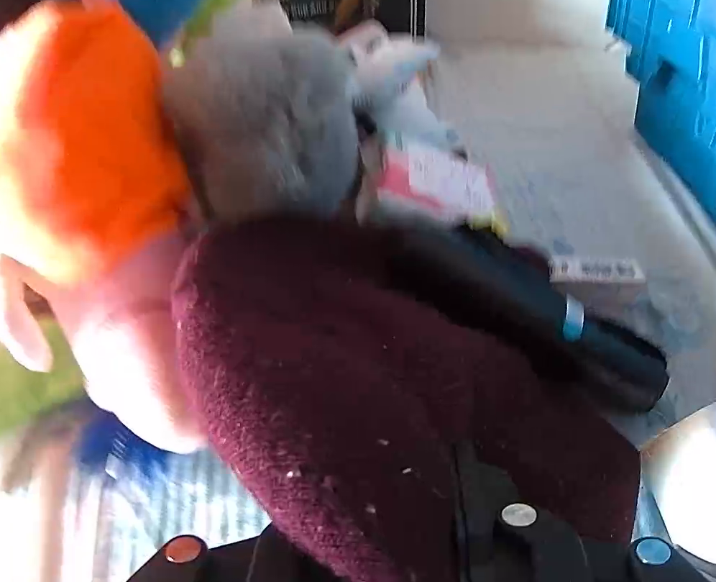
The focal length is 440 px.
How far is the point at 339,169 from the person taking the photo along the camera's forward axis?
7.33 inches

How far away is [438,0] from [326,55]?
19.67 inches

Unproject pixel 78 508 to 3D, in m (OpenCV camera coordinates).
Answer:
(-0.165, 0.118, 0.191)

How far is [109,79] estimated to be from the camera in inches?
4.81

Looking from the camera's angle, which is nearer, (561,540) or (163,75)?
(561,540)

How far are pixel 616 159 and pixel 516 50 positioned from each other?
0.318 meters

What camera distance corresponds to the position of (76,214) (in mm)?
131

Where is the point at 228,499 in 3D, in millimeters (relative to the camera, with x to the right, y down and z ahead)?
(-67, 101, 195)

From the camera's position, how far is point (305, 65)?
0.167 m

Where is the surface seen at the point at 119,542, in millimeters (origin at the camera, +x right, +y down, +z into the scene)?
(-130, 126, 178)

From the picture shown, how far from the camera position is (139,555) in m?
0.172

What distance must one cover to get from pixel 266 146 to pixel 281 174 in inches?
0.53

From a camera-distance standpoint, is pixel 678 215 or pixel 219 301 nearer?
pixel 219 301

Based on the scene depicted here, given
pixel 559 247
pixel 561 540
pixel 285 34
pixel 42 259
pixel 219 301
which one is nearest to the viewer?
pixel 561 540

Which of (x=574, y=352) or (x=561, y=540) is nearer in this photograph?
(x=561, y=540)

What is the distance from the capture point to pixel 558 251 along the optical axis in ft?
0.875

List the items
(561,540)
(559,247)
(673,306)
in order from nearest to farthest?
(561,540), (673,306), (559,247)

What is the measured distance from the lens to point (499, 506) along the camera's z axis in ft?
0.256

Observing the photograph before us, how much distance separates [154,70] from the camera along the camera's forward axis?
0.470ft

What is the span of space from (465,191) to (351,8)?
342 mm

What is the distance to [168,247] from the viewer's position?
0.157 metres

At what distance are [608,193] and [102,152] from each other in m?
0.336

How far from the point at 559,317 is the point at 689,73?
0.259m
